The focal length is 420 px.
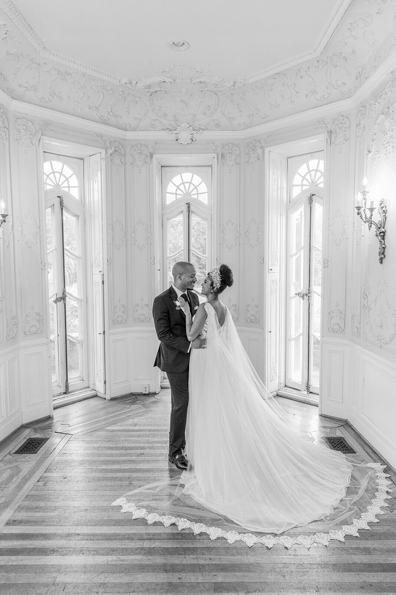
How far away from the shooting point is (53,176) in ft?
17.2

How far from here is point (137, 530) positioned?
2678mm

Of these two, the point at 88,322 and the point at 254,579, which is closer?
the point at 254,579

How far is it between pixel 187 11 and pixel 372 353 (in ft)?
11.3

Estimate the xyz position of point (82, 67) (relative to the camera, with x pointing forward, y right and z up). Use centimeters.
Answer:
(440, -122, 242)

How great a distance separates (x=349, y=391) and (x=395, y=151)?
249 cm

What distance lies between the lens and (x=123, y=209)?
5.46m

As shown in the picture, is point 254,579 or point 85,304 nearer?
point 254,579

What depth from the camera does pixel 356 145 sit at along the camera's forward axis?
4.41 metres

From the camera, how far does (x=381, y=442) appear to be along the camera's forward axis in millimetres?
3734

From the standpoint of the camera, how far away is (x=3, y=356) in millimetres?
4199

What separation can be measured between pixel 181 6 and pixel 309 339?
391cm

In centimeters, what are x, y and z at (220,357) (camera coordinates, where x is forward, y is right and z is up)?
(329, 18, -48)

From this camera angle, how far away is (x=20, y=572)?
2.33 meters

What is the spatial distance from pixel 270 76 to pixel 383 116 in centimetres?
149

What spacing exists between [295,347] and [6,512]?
3902mm

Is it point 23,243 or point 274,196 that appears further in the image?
point 274,196

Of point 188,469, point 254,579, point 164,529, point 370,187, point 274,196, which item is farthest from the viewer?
point 274,196

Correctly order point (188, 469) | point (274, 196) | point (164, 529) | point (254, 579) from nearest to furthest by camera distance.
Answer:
point (254, 579) < point (164, 529) < point (188, 469) < point (274, 196)

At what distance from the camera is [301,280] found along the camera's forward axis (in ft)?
18.0

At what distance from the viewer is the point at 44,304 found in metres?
4.75

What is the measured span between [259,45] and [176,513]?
13.6 ft

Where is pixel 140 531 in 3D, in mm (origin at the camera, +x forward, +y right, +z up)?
(2670, -368, -1496)
